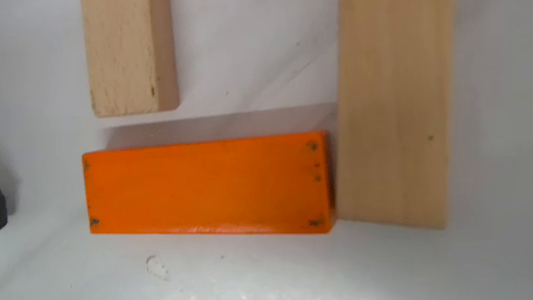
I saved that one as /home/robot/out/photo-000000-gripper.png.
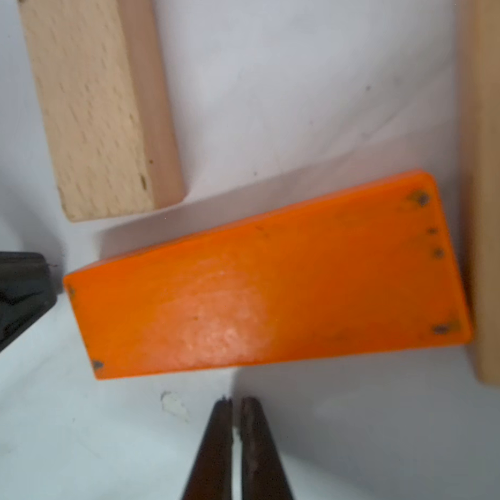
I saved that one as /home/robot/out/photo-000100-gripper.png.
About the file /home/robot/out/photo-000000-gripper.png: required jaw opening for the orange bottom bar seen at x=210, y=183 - 29 millimeters
